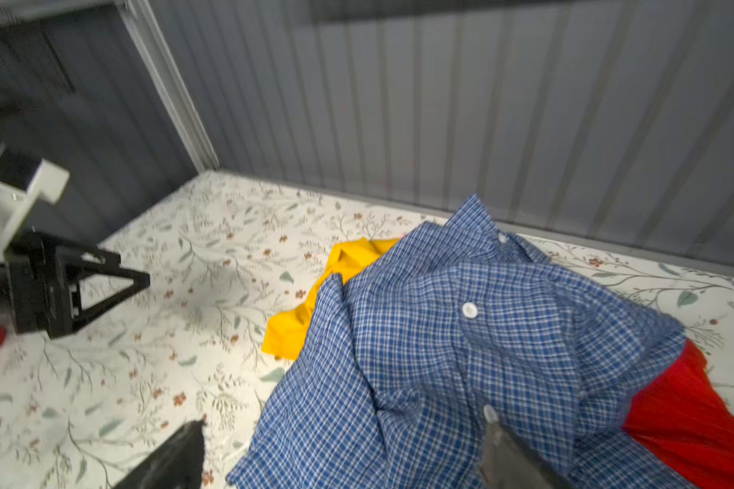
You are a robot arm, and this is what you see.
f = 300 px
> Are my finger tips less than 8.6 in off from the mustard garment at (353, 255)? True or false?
False
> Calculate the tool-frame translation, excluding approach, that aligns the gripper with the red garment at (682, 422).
Right 11.7 in / down 5.9 in
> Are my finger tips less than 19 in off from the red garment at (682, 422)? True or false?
True
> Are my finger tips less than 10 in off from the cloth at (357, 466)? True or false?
True
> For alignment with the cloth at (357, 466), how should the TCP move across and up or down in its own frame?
Right 0.4 in / down 5.2 in
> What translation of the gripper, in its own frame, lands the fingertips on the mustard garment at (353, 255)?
Right 0.6 in / down 3.1 in / forward 11.6 in
